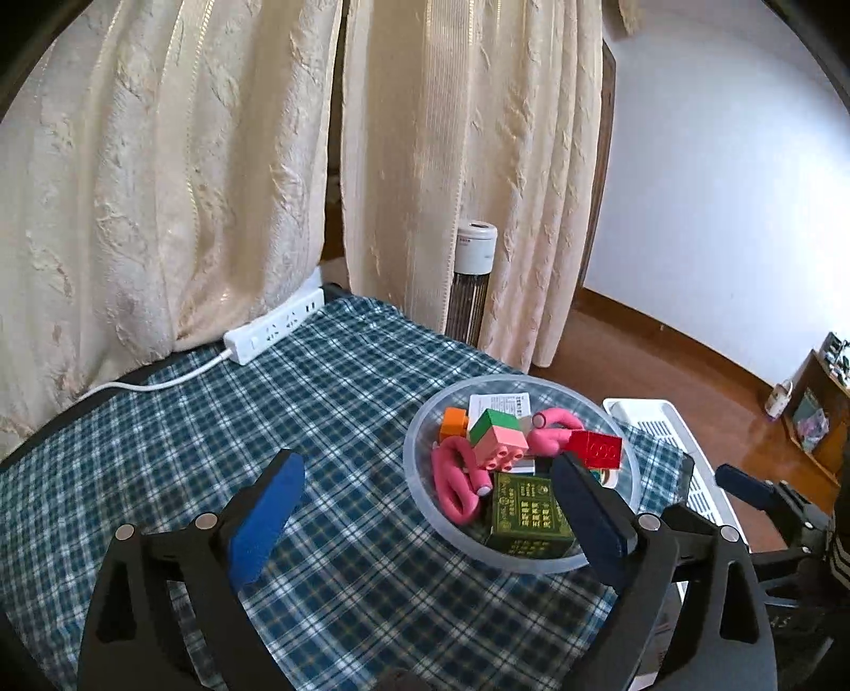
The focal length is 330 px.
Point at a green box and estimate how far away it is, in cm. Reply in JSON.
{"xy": [491, 418], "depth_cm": 25.4}
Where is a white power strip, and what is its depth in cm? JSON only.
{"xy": [252, 339], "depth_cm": 39.9}
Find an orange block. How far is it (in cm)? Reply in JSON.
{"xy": [456, 421], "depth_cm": 29.9}
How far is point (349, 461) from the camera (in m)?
0.290
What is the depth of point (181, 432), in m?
0.288
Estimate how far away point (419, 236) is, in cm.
56.1
